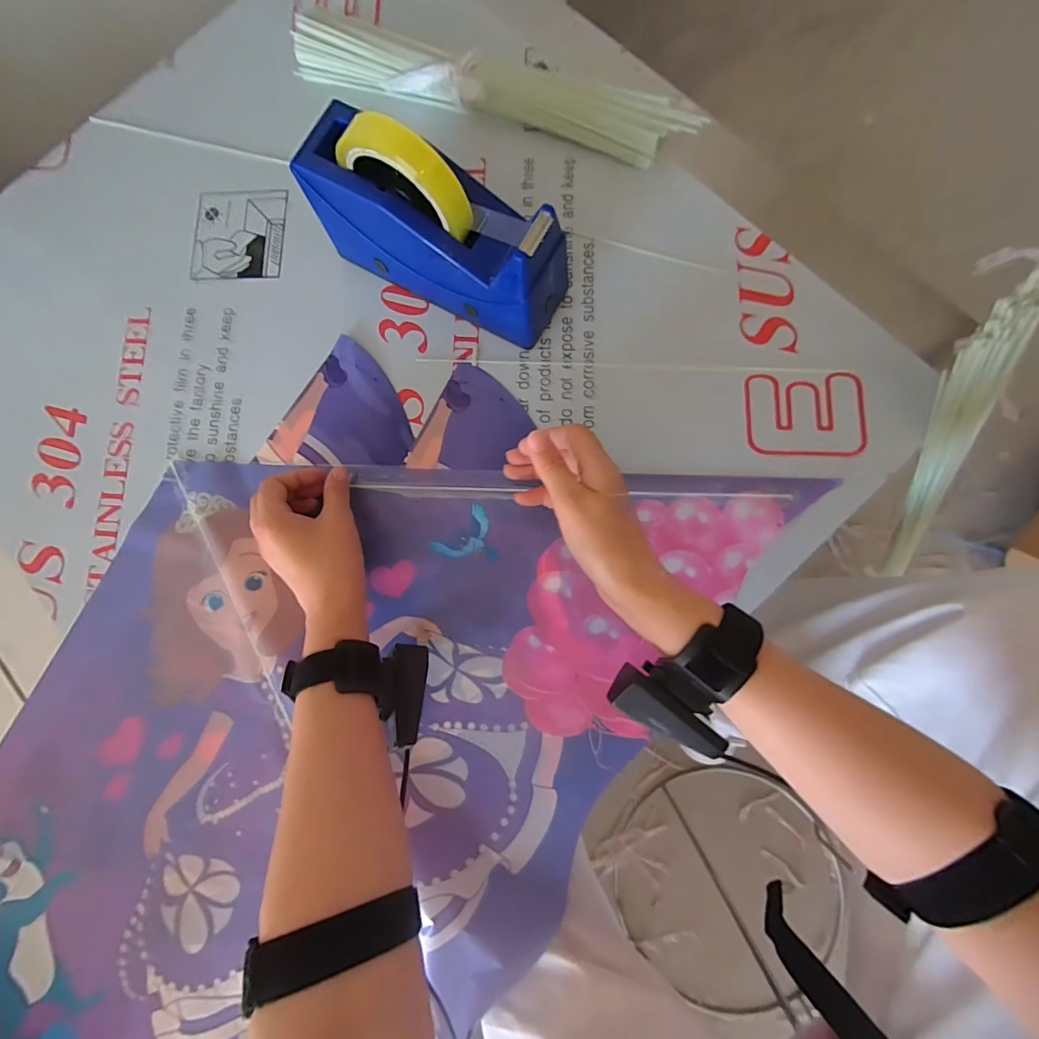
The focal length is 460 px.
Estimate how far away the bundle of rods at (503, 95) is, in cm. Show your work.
Endpoints: (292, 32), (698, 132)
True size ≈ 38.3 cm
Size in pixels = √((698 − 292)² + (132 − 32)²) = 418 px
Depth = focal length × true size ÷ size in pixels = 460 × 38.3 ÷ 418 = 42.1 cm
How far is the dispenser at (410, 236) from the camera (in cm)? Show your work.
Endpoints: (293, 156), (565, 294)
True size ≈ 23.4 cm
Size in pixels = √((565 − 293)² + (294 − 156)²) = 305 px
Depth = focal length × true size ÷ size in pixels = 460 × 23.4 ÷ 305 = 35.3 cm
